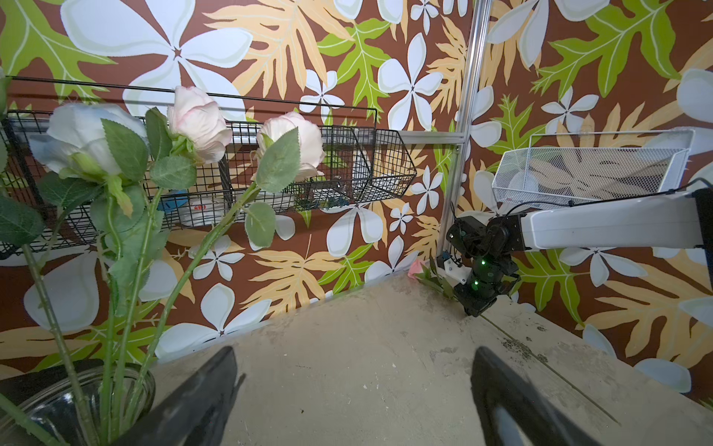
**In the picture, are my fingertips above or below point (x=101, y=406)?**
above

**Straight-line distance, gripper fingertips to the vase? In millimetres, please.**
250

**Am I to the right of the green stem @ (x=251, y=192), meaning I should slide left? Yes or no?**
yes

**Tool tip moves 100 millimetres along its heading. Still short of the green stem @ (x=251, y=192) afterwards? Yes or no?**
yes

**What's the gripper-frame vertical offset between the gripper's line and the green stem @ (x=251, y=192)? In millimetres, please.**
up: 5

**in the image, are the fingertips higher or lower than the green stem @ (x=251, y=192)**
lower

